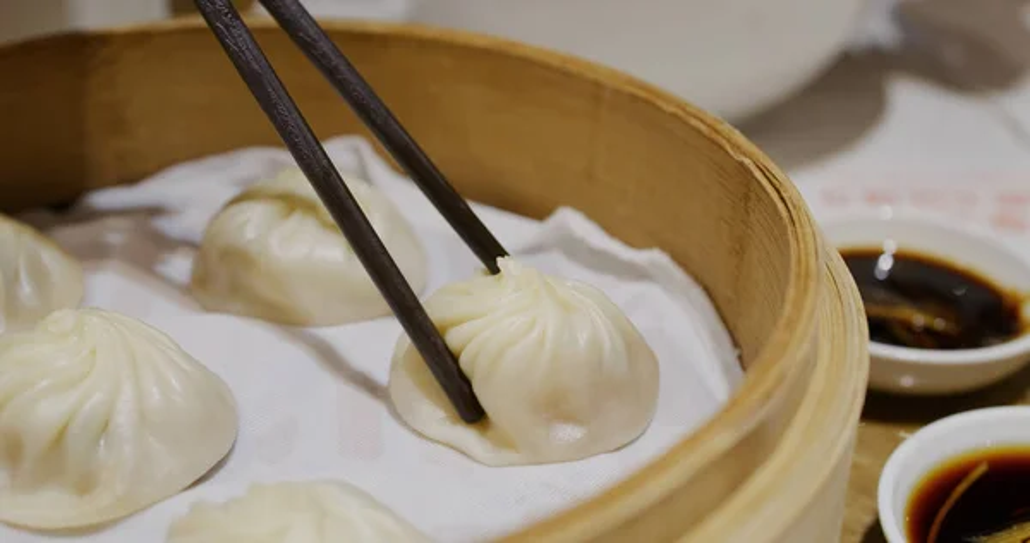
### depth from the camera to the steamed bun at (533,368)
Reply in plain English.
The depth of the steamed bun at (533,368) is 13.1 in.

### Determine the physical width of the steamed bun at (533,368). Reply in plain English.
The estimated width of the steamed bun at (533,368) is 2.2 in.

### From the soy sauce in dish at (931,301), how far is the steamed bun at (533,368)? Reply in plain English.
The vector from the soy sauce in dish at (931,301) to the steamed bun at (533,368) has a length of 5.3 in.

